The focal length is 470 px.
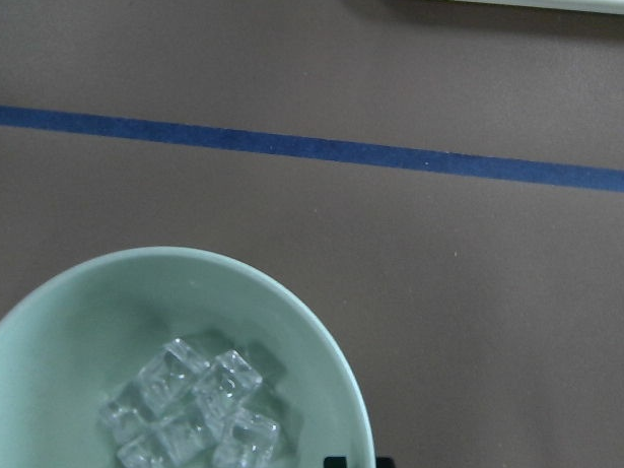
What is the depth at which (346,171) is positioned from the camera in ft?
0.681

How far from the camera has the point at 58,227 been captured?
21.4 centimetres

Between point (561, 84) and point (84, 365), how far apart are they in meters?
0.230

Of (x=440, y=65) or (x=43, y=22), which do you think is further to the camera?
(x=43, y=22)

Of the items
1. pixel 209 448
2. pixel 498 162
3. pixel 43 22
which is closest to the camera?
pixel 209 448

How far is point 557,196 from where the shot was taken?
0.650ft

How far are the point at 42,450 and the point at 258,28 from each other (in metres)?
0.197

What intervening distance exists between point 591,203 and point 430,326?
8.6 cm

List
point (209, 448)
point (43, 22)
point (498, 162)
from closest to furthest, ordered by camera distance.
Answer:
point (209, 448), point (498, 162), point (43, 22)

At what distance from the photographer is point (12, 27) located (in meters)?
0.235

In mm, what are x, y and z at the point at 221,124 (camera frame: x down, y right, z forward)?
(-50, -42, 216)

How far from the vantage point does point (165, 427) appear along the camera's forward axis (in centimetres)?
18.4

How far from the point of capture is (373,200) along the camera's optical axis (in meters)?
0.204

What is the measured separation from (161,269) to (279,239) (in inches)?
2.26

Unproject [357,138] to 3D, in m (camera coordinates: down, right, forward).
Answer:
(-0.043, 0.020, 0.210)

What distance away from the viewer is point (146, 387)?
185 millimetres

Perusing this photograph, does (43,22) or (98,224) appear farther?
(43,22)

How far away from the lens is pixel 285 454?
0.183m

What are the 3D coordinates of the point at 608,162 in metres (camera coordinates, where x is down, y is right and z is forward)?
(-0.030, 0.127, 0.199)

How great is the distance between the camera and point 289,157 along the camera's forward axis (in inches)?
8.30

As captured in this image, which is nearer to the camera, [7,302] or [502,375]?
[502,375]

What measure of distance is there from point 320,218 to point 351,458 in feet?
0.311

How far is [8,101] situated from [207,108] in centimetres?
9.9
